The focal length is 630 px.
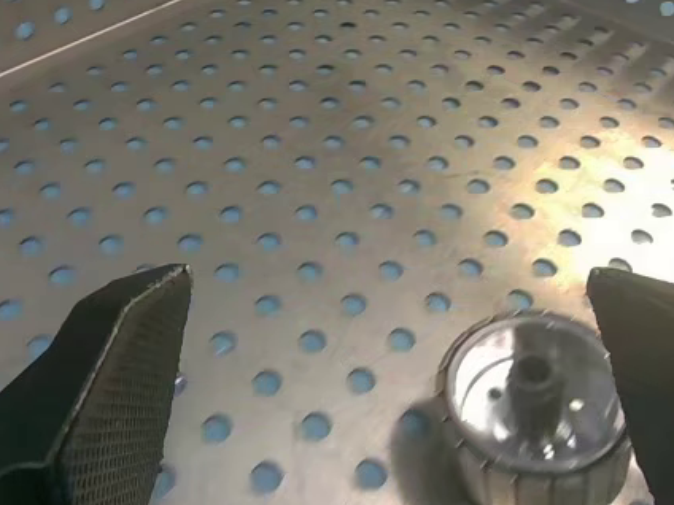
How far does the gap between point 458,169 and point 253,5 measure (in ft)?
0.397

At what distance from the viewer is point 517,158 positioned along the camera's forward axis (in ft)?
0.658

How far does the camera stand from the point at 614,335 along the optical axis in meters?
0.099

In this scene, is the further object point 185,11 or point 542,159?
point 185,11

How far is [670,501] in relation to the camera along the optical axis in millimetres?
83

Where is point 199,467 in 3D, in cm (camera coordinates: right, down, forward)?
(-2.8, 4.4, 12.9)

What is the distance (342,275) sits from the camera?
0.166m

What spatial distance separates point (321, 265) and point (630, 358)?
0.289ft

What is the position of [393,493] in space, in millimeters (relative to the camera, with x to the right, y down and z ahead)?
(11, 48, 128)

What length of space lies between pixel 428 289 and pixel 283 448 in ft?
0.185

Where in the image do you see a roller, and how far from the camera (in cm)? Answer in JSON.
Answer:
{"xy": [538, 418], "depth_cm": 12.0}

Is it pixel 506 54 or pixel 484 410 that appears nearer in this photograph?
pixel 484 410

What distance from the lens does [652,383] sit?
3.46 inches

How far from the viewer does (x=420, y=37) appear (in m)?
0.243

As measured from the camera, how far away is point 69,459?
2.39 inches

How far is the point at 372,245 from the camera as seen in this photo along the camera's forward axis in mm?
173

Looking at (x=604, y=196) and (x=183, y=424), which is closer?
(x=183, y=424)

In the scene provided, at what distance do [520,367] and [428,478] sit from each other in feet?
0.097
